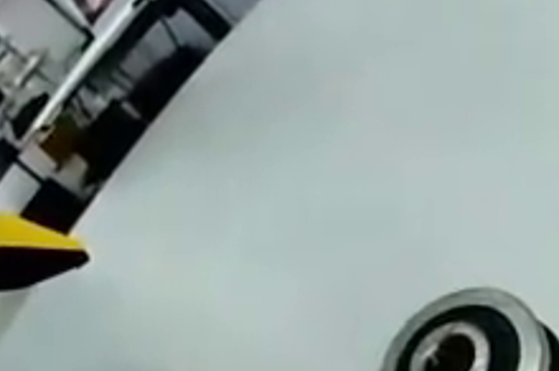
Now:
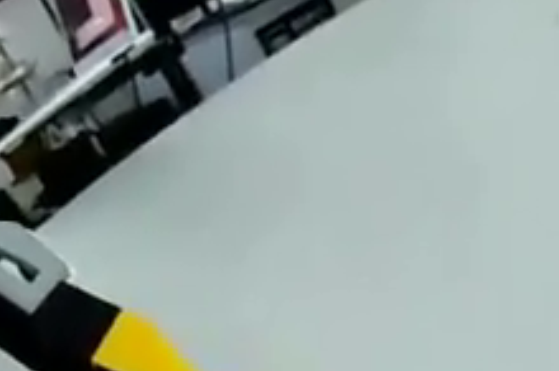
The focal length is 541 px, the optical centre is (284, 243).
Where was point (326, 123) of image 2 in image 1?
[372, 7]
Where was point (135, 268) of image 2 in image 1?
[215, 196]
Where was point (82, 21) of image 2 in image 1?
out of view
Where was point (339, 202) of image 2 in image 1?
[418, 71]
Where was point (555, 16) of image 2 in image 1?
out of view
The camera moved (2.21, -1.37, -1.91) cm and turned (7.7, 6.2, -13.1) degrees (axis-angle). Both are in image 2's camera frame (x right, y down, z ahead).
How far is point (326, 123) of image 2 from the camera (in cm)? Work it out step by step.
Same point in image 1: (372, 7)
Lens distortion: too large to triangulate
Estimated depth ≈ 38.6 cm
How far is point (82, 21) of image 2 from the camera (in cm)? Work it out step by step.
Same point in image 1: out of view, so can't triangulate
Estimated depth ≈ 65.9 cm
